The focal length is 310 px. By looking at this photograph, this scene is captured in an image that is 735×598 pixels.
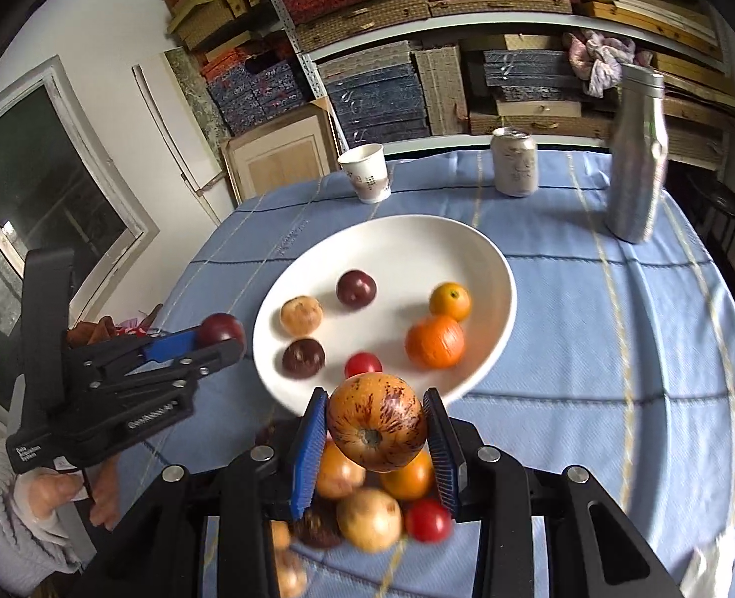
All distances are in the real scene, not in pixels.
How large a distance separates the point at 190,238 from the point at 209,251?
970mm

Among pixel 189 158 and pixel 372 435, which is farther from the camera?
pixel 189 158

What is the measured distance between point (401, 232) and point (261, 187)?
128.1 centimetres

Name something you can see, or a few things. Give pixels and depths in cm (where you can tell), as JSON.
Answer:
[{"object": "silver metal bottle", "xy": [636, 154]}, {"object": "paper cup", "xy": [368, 171], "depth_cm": 43.6}, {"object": "drink can", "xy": [515, 161], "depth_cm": 34.0}, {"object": "dark brown round fruit", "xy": [303, 358], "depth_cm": 26.6}]

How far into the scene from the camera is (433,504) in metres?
0.159

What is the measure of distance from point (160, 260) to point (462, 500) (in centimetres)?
151.1

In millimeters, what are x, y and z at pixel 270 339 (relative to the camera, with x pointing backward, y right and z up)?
(-302, -100, -40)

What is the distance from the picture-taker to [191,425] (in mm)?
294

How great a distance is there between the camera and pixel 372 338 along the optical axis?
286 mm

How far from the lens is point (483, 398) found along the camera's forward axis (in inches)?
8.65

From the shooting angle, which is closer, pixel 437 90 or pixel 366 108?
pixel 437 90

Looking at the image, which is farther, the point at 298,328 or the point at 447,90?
the point at 447,90

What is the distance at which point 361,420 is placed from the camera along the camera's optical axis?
104 mm

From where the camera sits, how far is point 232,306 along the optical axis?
16.32 inches

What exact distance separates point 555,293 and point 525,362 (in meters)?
0.085

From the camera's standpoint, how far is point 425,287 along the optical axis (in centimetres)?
30.9

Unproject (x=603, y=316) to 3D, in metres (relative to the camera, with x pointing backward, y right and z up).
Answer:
(-0.224, 0.219, -0.012)

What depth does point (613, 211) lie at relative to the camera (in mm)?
270
